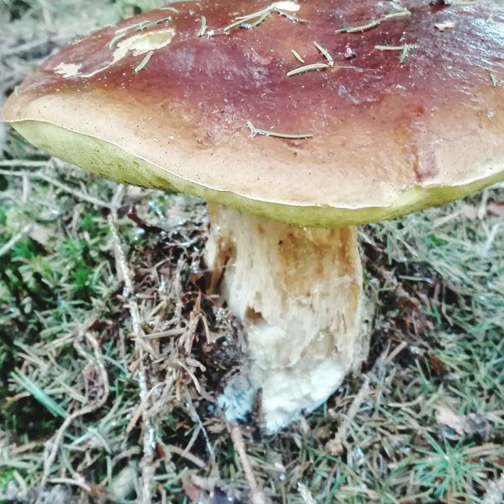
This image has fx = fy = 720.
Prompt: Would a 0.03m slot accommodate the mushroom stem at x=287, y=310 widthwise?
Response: no

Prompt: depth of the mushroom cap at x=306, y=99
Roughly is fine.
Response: 0.19m

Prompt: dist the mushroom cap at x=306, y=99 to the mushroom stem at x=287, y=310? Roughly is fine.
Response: 0.09m

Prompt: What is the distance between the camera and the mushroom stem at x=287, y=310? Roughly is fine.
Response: 0.25m

